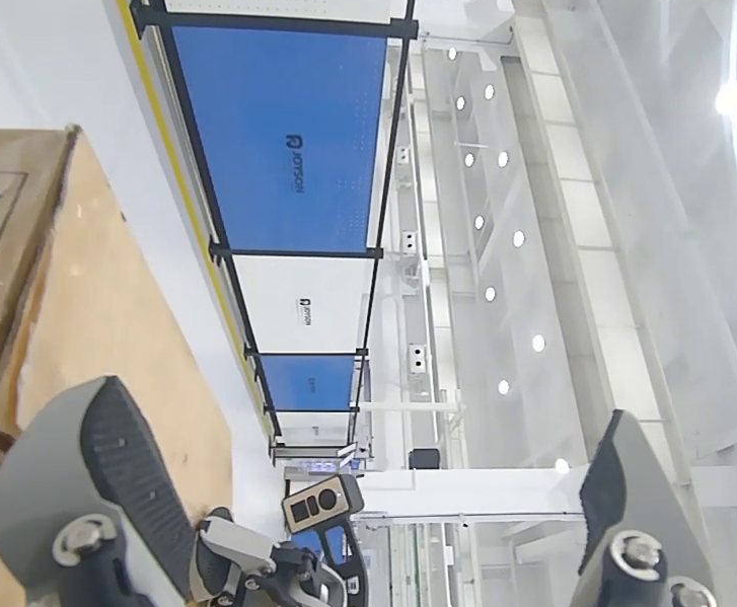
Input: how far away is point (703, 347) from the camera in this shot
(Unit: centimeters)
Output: Estimated at 529.9 centimeters.
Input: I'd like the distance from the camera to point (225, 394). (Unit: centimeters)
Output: I'd estimate 387.4 centimeters.
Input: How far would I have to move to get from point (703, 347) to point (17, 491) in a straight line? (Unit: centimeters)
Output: Approximately 647.0 centimeters.
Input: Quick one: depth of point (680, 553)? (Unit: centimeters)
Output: It's about 7.3 centimeters away.
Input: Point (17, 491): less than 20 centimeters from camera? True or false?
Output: True
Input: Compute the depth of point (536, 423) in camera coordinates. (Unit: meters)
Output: 6.687 meters.
